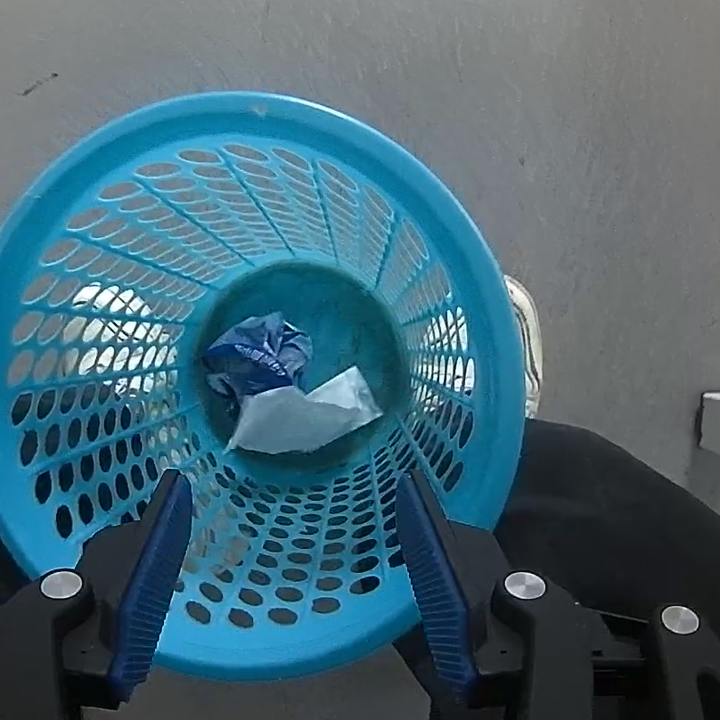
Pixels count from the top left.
What's the 3D distance the white tissue at <283, 419> to the blue basket at <199, 214>? (Unit: cm) A rough figure will do. Spell it out. -> Sixteen centimetres.
Depth to the blue basket at <199, 214>, please. (Unit: cm) A rough figure will do. Spell it out. -> Thirty-three centimetres.
Find the depth of the white tissue at <283, 419>. (Unit: cm) A rough figure will do. Spell it out. -> Forty-one centimetres.
Guess the length of the white tissue at <283, 419>. (Unit: cm) A rough figure will do. Spell it out. -> Twelve centimetres.
